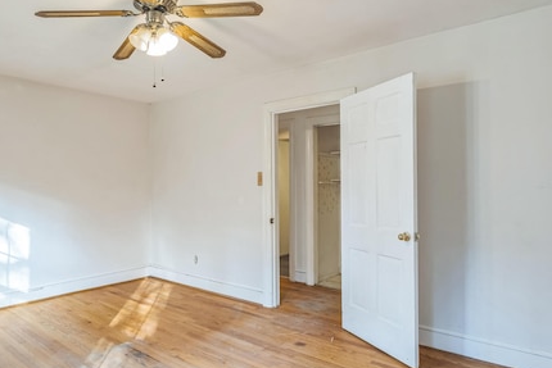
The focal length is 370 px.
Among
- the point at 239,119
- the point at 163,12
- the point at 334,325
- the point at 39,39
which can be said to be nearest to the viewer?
the point at 163,12

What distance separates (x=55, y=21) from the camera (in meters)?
2.39

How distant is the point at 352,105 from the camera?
11.0ft

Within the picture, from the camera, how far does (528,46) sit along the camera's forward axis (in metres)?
2.81

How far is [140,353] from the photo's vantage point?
9.14 ft

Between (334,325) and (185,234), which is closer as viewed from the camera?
(334,325)

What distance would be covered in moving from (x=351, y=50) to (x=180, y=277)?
3.39 metres

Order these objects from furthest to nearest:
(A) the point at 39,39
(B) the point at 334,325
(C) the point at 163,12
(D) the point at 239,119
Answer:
(D) the point at 239,119 → (B) the point at 334,325 → (A) the point at 39,39 → (C) the point at 163,12

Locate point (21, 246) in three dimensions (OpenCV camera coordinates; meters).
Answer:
(-2.80, 0.69, 3.73)

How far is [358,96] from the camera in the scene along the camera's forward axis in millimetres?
3255

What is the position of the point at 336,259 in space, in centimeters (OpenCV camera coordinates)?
(86, 111, 568)

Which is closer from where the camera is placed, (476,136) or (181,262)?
(476,136)

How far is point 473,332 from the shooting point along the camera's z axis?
3.01 metres

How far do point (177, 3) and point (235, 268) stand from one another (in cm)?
293

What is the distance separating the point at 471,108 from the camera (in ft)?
9.82

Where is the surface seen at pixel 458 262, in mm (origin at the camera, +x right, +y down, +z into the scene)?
(1356, 590, 3056)

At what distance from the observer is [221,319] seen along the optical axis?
3.58 metres

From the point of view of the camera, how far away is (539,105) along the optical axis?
2778 mm

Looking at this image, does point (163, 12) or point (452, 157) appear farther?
point (452, 157)

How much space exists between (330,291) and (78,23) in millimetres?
3940

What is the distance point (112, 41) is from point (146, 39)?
1125 millimetres

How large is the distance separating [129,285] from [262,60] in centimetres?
329

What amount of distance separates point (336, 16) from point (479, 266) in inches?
82.4
